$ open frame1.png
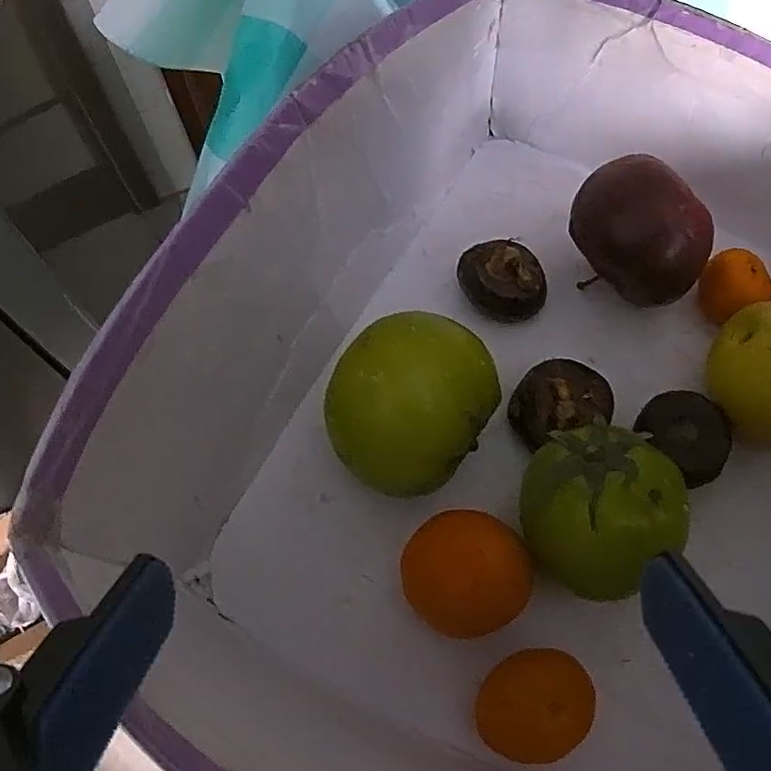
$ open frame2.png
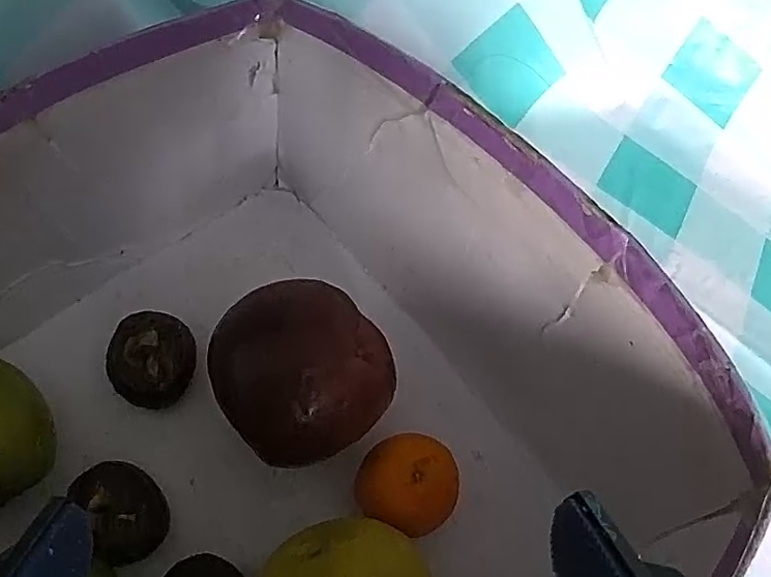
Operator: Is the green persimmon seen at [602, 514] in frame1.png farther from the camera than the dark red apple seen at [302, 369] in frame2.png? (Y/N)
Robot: N.
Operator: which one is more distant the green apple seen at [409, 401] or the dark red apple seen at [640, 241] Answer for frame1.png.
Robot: dark red apple
